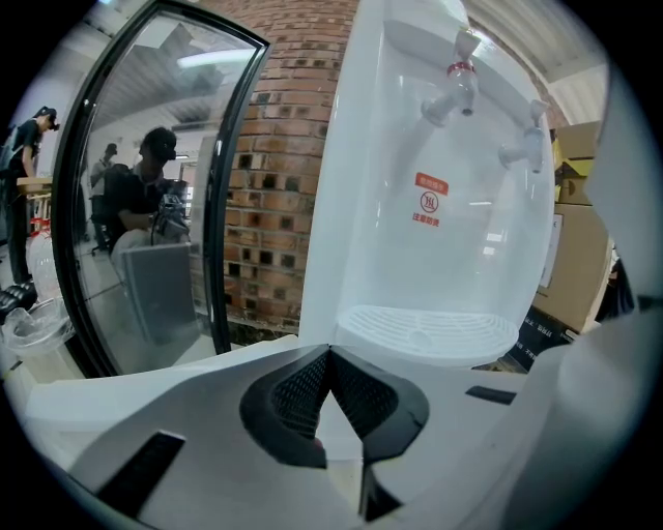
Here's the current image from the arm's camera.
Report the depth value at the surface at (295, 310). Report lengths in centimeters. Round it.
52 cm
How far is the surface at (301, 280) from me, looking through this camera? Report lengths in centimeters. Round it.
50 cm
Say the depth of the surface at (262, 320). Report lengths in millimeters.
534 mm
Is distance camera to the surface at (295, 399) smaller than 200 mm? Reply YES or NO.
YES
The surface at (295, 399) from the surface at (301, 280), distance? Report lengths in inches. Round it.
17 in
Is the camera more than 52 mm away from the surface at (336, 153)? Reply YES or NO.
YES
